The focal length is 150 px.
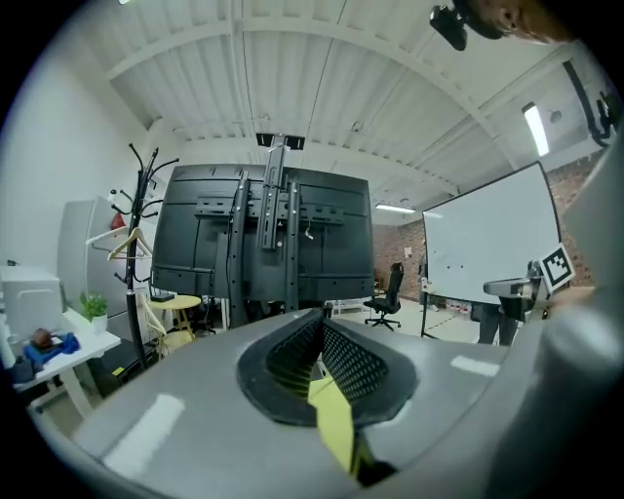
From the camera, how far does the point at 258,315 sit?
1.59 metres

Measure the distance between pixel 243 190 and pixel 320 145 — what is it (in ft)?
6.39

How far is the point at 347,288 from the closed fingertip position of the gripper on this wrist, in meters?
0.60

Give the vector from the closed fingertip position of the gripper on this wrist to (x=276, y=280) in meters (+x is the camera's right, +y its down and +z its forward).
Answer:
(-0.171, 0.082, 0.495)

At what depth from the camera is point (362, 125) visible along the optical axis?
1538 mm

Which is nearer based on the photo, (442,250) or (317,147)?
(442,250)

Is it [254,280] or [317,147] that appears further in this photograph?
[317,147]

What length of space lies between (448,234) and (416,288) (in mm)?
3335

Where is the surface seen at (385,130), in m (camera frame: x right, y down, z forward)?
(0.950, -1.595, 1.558)

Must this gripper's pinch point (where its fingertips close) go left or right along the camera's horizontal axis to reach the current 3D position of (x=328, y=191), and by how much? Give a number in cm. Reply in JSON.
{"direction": "right", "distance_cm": 6.1}

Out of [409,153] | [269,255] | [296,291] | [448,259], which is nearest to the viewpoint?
[296,291]

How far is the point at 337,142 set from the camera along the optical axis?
1905mm

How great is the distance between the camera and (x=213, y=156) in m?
1.96

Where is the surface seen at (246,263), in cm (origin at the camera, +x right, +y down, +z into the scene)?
(-29.0, 6.5, 58.6)

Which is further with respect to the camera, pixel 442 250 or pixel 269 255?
pixel 442 250

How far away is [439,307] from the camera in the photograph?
2894 millimetres

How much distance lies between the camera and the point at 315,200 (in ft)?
2.37

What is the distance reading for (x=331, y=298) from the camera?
0.65 metres

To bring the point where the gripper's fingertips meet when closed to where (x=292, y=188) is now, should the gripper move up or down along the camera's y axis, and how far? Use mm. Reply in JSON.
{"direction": "up", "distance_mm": 296}

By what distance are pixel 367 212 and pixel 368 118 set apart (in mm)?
1596

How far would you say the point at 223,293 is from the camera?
21.31 inches

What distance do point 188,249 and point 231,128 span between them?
1970 millimetres

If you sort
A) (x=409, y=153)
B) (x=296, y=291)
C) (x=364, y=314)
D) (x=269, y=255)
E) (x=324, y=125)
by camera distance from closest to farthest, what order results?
(x=296, y=291)
(x=269, y=255)
(x=324, y=125)
(x=409, y=153)
(x=364, y=314)

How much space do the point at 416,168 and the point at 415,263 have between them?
8.889 feet

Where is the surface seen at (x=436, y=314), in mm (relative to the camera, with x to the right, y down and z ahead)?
(2690, 1472, 2565)

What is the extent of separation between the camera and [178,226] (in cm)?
56.6

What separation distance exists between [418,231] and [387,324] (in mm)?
3002
